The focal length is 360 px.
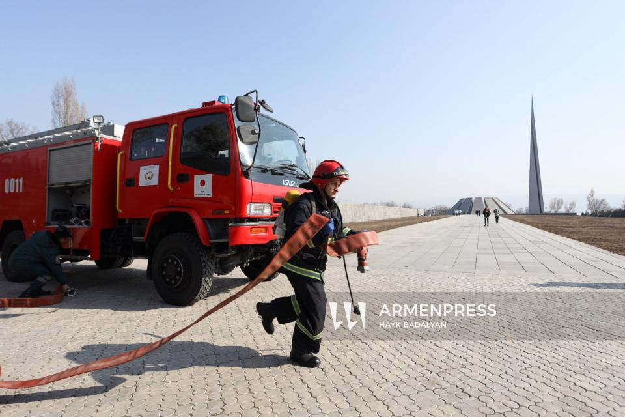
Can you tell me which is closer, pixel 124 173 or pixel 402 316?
pixel 402 316

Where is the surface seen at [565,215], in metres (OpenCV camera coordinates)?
(52.98, 1.57, 75.62)

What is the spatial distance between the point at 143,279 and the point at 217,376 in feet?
17.4

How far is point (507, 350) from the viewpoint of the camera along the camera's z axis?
137 inches

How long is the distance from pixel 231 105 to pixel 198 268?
2.26 metres

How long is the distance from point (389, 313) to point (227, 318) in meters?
2.12

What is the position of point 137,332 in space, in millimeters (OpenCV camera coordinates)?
(-1969, 1397, 4066)

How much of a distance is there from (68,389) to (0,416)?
409mm

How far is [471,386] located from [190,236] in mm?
3822

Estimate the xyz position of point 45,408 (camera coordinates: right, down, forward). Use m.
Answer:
(-1.86, 1.39, 2.51)

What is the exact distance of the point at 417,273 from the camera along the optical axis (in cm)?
792

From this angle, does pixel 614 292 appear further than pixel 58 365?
Yes

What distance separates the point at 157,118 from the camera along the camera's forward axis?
5453 millimetres

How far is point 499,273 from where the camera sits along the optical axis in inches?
315

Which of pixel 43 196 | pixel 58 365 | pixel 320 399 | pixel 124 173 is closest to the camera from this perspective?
pixel 320 399

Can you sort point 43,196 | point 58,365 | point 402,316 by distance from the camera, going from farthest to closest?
point 43,196, point 402,316, point 58,365

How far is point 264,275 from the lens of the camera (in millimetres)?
2770

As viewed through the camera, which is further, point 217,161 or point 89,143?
point 89,143

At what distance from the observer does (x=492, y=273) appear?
26.0 ft

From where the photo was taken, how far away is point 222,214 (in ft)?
15.5

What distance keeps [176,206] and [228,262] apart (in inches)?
42.5

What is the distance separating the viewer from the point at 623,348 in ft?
11.5

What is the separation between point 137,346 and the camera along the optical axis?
3656 millimetres
